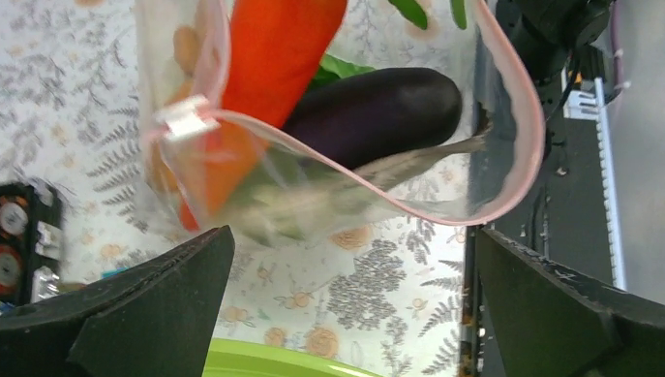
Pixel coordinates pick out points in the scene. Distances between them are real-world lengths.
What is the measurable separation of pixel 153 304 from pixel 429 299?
302mm

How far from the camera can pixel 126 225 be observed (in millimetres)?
402

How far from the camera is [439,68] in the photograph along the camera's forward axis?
0.459m

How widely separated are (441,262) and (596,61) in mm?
302

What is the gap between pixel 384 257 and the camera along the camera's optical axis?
14.89 inches

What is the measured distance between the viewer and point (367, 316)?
1.177ft

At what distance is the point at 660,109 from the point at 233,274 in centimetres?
47.7

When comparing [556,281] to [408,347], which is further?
[408,347]

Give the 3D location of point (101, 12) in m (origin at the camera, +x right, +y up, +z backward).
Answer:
(-0.276, 0.211, -0.512)

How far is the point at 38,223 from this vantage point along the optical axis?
0.366m

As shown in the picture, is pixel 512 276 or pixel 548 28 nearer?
pixel 512 276

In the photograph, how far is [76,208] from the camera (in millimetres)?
411

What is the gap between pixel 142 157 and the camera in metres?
0.431

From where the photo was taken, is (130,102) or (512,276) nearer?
(512,276)

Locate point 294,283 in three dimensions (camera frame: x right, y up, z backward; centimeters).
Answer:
(-3.3, -8.4, -37.3)

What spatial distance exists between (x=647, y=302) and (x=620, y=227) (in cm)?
36.3

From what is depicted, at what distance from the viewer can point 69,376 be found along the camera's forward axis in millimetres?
70
